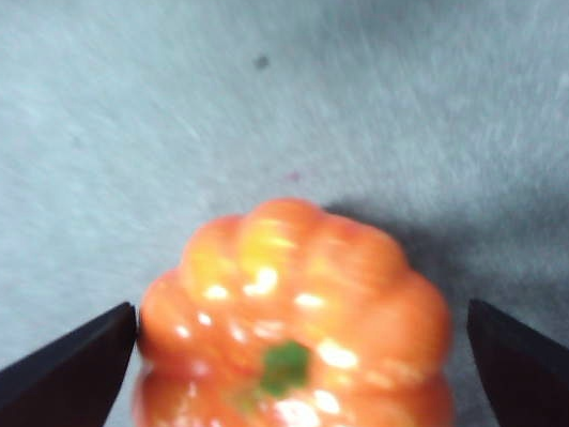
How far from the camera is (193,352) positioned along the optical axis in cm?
11.3

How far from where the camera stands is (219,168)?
0.558 ft

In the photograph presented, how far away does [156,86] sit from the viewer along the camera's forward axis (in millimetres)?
175

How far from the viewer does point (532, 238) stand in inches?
6.22

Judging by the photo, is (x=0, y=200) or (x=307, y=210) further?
(x=0, y=200)

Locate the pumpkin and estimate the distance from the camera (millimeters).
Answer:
(294, 276), 108 millimeters

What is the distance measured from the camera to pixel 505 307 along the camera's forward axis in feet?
0.515

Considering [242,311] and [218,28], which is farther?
[218,28]

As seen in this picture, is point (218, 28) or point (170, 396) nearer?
point (170, 396)

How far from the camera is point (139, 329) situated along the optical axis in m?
0.125

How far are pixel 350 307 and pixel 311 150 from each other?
0.078 metres

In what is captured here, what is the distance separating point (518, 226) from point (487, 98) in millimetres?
45

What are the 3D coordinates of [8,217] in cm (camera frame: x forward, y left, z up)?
(17.6, 9.8, -0.1)

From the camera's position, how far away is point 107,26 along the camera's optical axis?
0.587 feet

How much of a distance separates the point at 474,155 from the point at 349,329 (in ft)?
0.296

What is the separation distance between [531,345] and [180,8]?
0.157 m

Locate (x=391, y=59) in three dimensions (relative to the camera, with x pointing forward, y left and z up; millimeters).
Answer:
(168, -38, 54)

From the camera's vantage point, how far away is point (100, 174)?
17.4 cm
